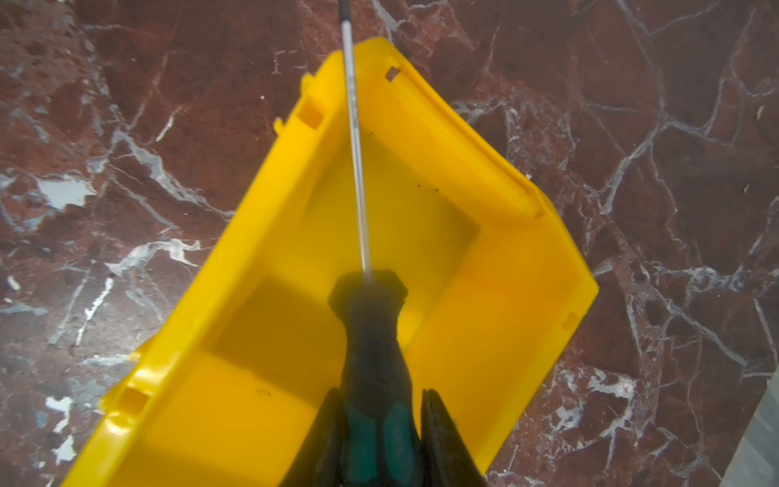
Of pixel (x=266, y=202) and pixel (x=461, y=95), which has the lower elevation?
pixel (x=461, y=95)

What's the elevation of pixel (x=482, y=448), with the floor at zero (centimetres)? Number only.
7.5

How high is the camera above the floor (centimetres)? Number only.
16.0

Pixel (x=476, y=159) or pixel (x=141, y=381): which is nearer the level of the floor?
pixel (x=476, y=159)

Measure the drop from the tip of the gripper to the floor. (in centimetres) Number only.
7.4

